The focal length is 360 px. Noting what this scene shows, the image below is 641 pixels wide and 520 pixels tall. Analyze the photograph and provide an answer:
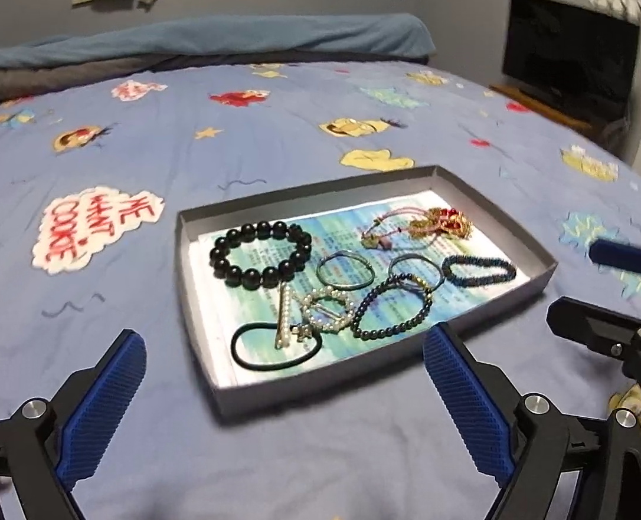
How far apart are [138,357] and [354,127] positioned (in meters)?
0.556

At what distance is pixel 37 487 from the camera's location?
4.1 centimetres

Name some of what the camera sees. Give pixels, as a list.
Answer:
- tray (197, 314)

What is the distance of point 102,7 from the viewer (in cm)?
143.4

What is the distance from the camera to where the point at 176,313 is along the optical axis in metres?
0.262

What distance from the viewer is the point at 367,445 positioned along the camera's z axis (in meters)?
0.192

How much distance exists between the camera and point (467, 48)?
70.81 inches

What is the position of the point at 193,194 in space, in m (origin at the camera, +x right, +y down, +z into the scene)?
(-0.144, -0.074, 0.391)

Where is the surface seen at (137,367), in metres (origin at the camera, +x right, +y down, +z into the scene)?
(-0.057, 0.035, 0.101)

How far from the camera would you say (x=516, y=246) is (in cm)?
31.9

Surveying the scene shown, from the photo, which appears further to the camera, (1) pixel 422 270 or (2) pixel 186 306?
(1) pixel 422 270

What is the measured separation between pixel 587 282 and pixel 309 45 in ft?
3.509

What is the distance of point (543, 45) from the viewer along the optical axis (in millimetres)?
1200

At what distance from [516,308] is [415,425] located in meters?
0.144

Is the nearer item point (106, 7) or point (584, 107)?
point (584, 107)

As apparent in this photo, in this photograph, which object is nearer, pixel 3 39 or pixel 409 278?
pixel 409 278

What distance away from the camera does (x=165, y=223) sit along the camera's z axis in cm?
34.7

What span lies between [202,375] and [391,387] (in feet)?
0.403
